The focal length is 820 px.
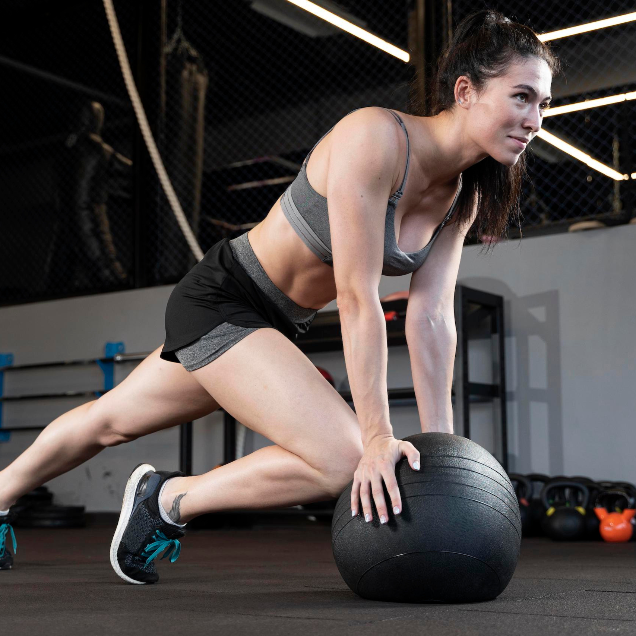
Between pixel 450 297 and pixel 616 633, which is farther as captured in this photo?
pixel 450 297

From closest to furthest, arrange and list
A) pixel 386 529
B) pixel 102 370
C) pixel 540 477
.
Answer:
1. pixel 386 529
2. pixel 540 477
3. pixel 102 370

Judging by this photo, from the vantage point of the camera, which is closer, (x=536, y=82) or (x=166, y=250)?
(x=536, y=82)

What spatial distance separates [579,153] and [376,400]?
11.5 ft

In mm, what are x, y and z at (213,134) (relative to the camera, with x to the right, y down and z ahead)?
(-812, -1422, 6344)

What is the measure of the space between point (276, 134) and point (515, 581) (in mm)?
5233

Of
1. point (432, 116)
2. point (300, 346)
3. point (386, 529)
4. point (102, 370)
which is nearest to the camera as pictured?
point (386, 529)

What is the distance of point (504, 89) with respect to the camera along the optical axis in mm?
1415

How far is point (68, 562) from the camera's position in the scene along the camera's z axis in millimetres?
2262

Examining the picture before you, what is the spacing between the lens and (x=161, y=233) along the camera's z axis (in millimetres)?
5113

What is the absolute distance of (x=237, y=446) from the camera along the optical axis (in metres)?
4.14

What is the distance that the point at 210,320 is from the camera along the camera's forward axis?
62.1 inches

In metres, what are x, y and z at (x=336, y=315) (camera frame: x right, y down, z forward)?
(0.09, -0.01, 3.88)

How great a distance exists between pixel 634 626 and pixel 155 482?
953 mm

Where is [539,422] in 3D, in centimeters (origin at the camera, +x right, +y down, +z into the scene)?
(99, 47, 368)

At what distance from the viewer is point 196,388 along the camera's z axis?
1.66 meters

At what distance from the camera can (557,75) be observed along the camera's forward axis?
165cm

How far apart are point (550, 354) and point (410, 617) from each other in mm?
2717

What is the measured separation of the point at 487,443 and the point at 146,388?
2430 mm

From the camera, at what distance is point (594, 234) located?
367 centimetres

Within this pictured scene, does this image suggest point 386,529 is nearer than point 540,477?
Yes

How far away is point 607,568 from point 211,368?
3.82ft

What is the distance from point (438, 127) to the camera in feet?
5.02
